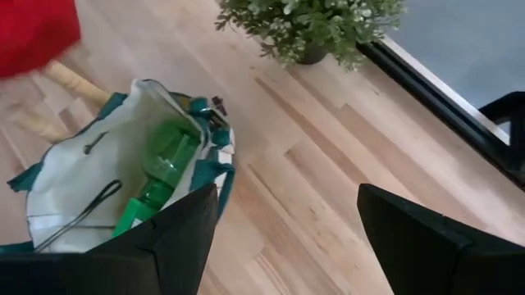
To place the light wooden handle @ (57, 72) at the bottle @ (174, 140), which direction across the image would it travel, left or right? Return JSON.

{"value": "right"}

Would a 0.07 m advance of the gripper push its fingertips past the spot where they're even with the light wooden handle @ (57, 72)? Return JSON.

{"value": false}

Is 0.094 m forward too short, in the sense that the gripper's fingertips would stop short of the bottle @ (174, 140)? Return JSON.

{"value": true}

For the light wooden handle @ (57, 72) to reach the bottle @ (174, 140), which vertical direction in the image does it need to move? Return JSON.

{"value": "down"}

